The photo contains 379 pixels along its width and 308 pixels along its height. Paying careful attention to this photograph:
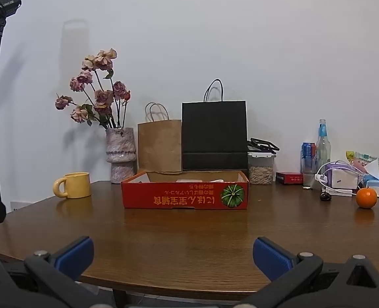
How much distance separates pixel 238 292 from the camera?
257 mm

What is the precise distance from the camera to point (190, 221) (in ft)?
1.711

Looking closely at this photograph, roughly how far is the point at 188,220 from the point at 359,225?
390 millimetres

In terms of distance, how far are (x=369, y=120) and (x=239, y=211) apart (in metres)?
0.856

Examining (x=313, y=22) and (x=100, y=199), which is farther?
(x=313, y=22)

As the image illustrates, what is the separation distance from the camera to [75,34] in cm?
115.1

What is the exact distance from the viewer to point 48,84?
1196 millimetres

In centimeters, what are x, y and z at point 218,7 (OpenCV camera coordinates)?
(14.5, -70.4, 101.4)

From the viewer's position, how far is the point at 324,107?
959mm

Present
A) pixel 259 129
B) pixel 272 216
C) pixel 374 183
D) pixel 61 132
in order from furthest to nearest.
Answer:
pixel 61 132
pixel 259 129
pixel 374 183
pixel 272 216

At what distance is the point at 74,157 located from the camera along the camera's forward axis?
46.76 inches

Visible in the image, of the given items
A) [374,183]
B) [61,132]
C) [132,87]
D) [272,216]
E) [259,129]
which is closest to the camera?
[272,216]

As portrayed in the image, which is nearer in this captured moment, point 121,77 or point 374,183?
point 374,183

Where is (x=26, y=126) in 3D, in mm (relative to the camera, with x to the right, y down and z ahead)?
(-974, -188, 1240)

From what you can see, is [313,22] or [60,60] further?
[60,60]

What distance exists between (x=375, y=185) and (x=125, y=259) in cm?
79.4

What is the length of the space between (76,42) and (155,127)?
698 mm

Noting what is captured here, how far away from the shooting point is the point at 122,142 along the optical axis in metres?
1.009

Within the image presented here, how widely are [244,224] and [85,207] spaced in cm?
44.7

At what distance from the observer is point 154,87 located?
42.84 inches

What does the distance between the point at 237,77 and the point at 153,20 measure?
0.498 metres

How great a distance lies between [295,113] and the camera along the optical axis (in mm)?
985

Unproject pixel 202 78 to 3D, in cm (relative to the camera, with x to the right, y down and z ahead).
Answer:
(5.9, -33.1, 104.8)
